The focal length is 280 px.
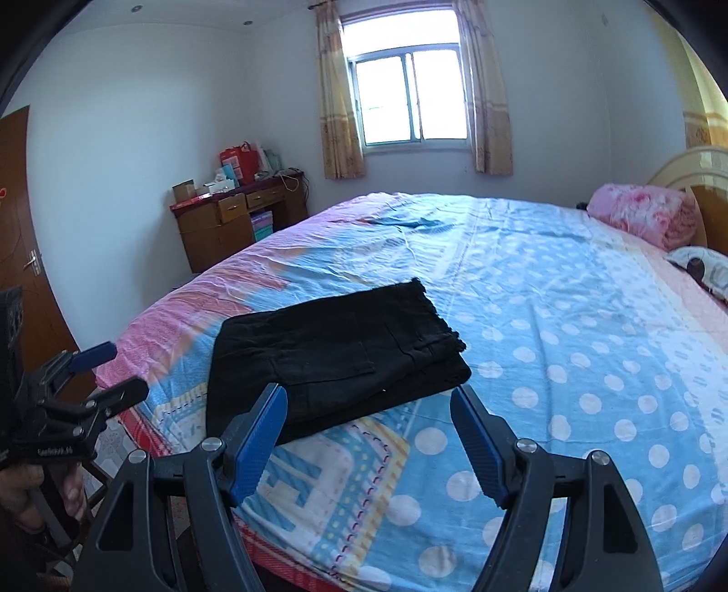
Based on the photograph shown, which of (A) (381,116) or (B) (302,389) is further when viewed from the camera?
(A) (381,116)

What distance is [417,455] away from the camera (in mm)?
238

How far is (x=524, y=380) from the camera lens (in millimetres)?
281

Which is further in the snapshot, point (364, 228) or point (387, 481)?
point (364, 228)

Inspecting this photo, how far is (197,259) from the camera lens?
6.267 feet

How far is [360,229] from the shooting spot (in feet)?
2.795

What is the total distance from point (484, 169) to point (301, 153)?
1.682 meters

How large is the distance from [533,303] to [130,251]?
229.9 centimetres

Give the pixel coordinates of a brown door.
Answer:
(22, 254)

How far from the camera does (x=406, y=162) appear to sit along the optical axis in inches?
82.83

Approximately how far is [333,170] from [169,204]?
1439 millimetres

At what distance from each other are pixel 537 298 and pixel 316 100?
8.575 ft

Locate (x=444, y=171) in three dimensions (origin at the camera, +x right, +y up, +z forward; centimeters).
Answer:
(63.7, 116.5, 203.1)

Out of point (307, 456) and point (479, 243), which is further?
point (479, 243)

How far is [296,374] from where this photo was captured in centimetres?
29.5

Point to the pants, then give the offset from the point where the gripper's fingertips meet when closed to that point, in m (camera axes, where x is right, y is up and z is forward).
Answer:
[331, 355], offset (-0.041, -0.012, 0.192)

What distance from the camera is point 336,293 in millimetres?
524

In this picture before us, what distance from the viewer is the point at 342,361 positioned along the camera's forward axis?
0.311m

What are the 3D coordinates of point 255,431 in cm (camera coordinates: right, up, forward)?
(-3.7, -3.9, 8.3)
